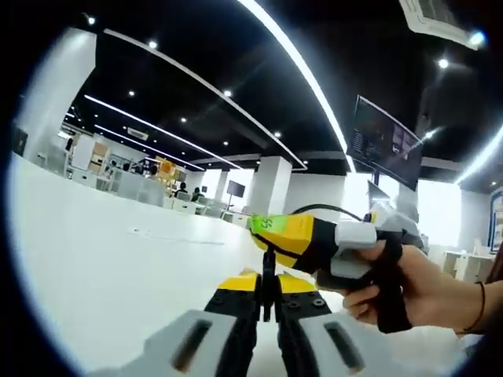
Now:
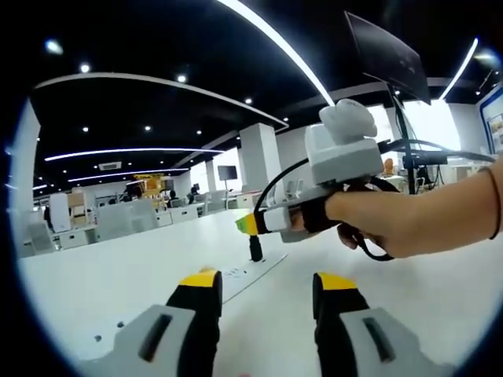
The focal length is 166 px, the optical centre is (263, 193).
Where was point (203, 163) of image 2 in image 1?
[219, 171]
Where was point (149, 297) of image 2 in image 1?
[159, 230]
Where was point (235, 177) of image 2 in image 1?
[241, 195]
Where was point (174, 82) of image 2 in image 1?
[221, 93]
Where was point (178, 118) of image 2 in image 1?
[213, 123]
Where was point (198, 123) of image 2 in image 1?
[228, 135]
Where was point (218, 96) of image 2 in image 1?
[253, 120]
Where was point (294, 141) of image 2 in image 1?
[306, 184]
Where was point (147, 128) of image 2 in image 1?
[183, 120]
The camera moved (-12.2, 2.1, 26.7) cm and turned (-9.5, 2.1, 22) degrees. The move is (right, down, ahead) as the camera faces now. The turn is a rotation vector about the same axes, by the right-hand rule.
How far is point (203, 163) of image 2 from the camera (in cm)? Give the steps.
Match in image 1: (219, 171)
Lens distortion: small
Without the rotation = (219, 171) rotated by (9.5, -2.1, -22) degrees = (201, 163)
Disparity in x = 201 - 203 = -2 px, too small to triangulate
Depth ≈ 577.9 cm
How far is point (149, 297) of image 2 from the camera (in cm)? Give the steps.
Match in image 1: (159, 230)
Lens distortion: too large to triangulate
Depth ≈ 13.1 cm
